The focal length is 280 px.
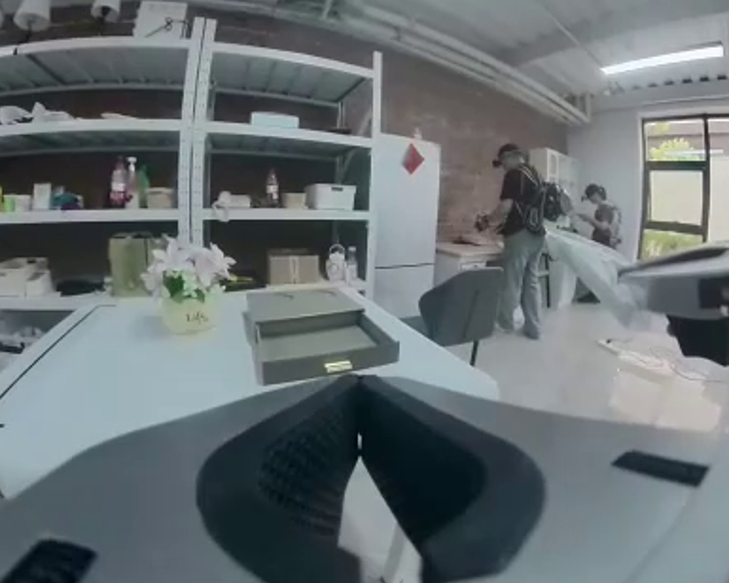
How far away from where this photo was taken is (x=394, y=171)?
167.2 cm

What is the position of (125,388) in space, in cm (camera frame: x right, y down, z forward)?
(-35.7, 16.3, 35.5)

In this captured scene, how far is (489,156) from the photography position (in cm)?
283.2

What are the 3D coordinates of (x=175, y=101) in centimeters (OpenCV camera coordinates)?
(-127.8, -123.7, 141.2)

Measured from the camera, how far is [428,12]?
71.33 inches

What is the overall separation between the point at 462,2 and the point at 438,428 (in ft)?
10.00

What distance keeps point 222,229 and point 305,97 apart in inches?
45.25

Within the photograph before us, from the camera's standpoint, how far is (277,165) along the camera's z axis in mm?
1858

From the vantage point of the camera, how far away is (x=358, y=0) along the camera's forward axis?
136.6 cm

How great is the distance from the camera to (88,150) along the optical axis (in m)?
1.21

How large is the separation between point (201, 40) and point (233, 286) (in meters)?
1.28

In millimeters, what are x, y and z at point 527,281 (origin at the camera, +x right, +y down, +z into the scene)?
(1429, -57, 2351)

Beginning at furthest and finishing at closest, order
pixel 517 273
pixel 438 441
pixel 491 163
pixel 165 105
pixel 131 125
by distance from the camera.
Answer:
pixel 491 163 → pixel 517 273 → pixel 165 105 → pixel 131 125 → pixel 438 441

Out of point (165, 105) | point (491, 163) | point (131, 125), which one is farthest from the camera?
point (491, 163)

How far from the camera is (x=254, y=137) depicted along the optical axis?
50.74 inches

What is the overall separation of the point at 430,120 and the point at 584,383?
8.264ft

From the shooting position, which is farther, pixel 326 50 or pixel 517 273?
pixel 517 273

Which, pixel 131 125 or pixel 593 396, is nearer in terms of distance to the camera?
pixel 131 125

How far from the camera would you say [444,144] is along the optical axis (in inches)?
98.73

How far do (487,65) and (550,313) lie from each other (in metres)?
2.74

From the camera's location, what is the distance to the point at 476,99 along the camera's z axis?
256.7 centimetres

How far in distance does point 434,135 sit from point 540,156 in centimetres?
161.1

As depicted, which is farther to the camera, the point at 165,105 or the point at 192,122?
the point at 165,105
